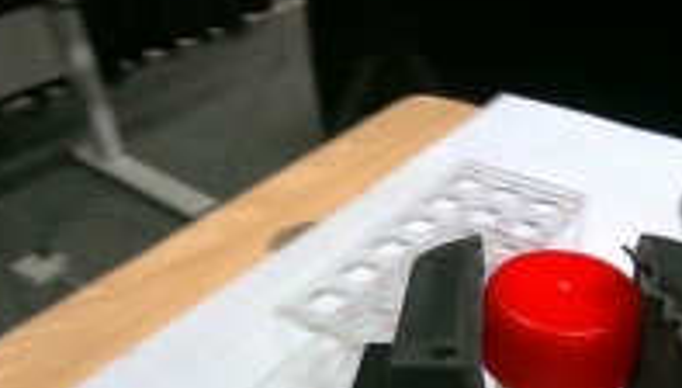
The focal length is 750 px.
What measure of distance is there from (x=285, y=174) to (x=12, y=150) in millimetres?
1677

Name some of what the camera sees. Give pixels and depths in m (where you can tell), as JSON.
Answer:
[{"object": "red-capped tube", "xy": [555, 382], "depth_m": 0.085}, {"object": "clear rack", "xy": [396, 247]}]

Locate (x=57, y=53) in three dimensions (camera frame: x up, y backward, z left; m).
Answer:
(0.298, -1.841, 0.604)

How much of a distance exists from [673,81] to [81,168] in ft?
4.774

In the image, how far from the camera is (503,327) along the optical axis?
3.41 inches

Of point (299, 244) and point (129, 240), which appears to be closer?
point (299, 244)

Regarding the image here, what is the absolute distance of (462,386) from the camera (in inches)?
2.83

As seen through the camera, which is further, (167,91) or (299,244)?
(167,91)

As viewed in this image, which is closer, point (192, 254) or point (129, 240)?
point (192, 254)

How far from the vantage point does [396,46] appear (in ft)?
5.379

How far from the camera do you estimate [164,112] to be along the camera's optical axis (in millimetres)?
2259

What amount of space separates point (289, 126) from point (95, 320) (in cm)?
164.0

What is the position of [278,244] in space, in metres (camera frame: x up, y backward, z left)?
(-0.037, -0.548, 0.041)

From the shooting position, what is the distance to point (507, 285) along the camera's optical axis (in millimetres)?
91

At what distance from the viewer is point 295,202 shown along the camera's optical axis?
1.936ft

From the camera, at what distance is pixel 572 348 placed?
3.25 inches

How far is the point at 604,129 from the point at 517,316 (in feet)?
1.824

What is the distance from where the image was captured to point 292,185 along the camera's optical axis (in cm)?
61.4
